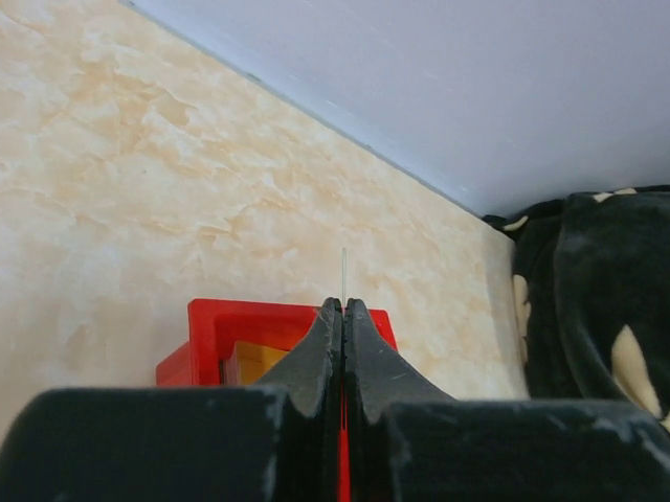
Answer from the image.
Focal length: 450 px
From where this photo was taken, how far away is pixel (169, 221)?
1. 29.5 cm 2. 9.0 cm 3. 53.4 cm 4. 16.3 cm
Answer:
1
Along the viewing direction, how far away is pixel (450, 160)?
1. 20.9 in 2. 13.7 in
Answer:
1
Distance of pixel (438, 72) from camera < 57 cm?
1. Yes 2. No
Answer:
1
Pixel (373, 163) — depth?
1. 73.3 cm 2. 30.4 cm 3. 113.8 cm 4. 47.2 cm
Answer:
4
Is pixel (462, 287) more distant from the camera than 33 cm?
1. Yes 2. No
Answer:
1
